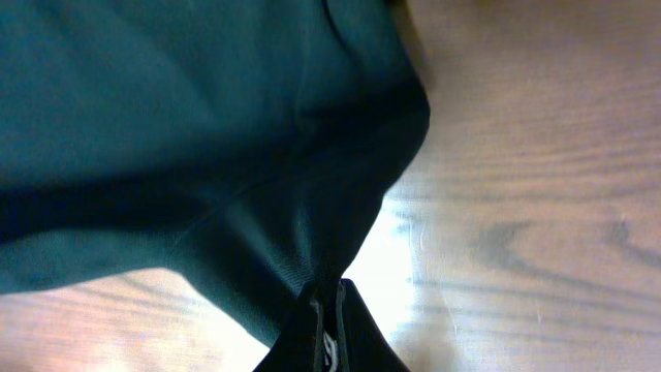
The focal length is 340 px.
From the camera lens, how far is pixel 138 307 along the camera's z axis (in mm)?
322

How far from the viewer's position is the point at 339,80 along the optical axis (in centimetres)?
22.6

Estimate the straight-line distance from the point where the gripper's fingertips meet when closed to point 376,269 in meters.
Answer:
0.173

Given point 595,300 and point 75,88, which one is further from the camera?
point 75,88

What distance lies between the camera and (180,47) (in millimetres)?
243

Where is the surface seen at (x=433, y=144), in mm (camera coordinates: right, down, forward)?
(73, -28, 230)

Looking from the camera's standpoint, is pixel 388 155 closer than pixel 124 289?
Yes

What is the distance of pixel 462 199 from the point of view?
0.235m

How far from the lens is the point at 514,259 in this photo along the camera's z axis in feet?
0.780

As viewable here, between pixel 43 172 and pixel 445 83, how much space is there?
34.6cm

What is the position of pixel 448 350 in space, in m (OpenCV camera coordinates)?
(0.097, 0.133, 0.266)

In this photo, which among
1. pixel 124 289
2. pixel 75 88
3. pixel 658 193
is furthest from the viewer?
pixel 124 289

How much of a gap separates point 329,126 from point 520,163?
5.12 inches

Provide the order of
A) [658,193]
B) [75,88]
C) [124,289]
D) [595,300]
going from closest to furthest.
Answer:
[658,193] < [595,300] < [75,88] < [124,289]

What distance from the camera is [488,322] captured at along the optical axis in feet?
0.831

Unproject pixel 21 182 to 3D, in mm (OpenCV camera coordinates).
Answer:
(-282, -2, 306)

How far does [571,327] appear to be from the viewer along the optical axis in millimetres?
241

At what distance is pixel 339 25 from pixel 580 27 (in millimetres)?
144

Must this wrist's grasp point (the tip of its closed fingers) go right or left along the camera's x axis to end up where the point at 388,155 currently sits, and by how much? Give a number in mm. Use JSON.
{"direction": "right", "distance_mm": 42}

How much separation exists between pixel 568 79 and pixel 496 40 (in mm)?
50

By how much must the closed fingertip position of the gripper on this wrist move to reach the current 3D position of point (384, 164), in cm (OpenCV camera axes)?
(4.0, -4.8, 13.6)

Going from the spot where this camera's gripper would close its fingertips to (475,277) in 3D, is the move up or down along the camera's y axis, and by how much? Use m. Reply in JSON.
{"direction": "down", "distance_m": 0.034}

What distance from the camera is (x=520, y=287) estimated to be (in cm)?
24.2

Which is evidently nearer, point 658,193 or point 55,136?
point 658,193

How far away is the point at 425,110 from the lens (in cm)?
22.4

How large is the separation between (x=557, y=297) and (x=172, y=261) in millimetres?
297

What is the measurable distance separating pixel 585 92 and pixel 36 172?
17.08 inches
